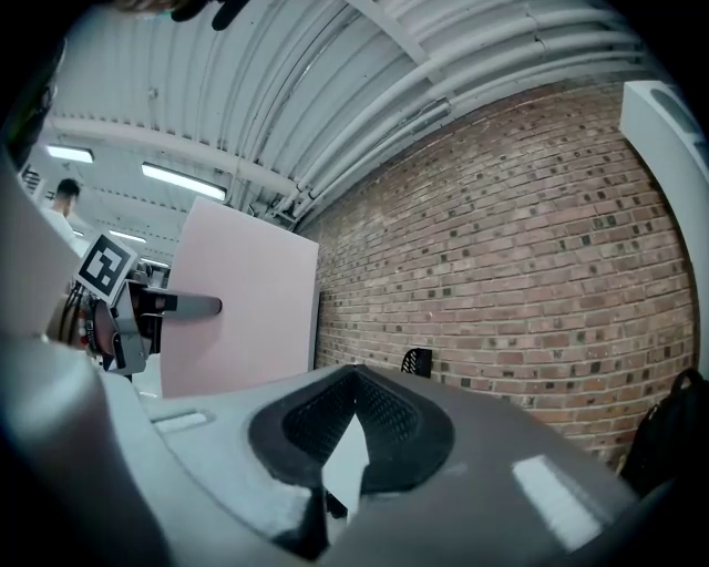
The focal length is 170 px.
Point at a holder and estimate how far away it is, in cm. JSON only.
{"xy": [417, 361], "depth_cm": 73.2}
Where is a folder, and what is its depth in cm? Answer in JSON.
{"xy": [238, 299], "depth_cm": 23.2}
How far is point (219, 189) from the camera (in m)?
1.494
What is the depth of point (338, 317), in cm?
132.1
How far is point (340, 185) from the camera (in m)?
1.654
